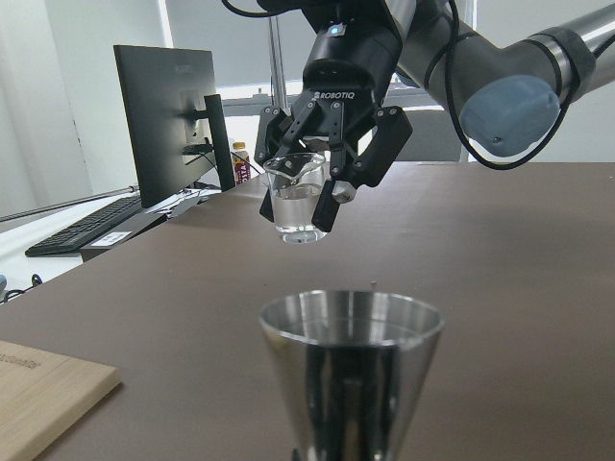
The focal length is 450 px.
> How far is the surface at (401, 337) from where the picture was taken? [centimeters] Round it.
20 cm
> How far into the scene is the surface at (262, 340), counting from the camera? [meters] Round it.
0.49 m
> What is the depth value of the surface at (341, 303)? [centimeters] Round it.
19 cm
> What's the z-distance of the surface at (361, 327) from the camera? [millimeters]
195 mm
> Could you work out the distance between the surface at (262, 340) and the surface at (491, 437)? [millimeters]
246 mm
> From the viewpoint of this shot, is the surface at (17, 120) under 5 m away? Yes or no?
yes
